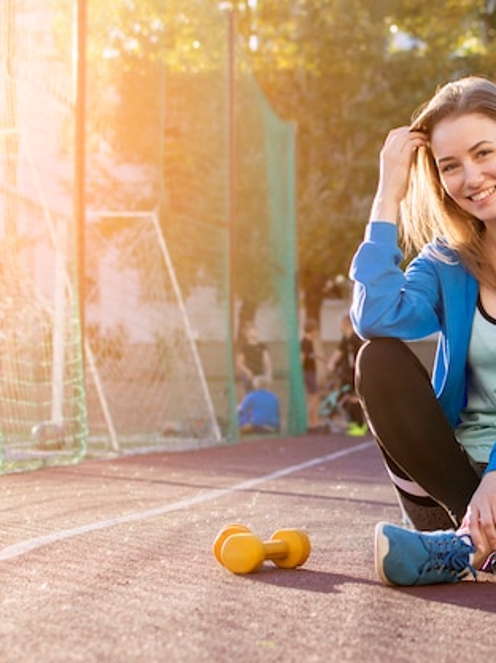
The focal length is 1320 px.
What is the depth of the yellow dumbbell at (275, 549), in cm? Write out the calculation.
Opposite edges: (212, 547), (310, 554)
True span ≈ 23.1 cm
Span in pixels = √((310 - 212)² + (554 - 547)²) = 98 px
Depth = focal length · true span / span in pixels = 1320 · 23.1 / 98 = 311.1 cm
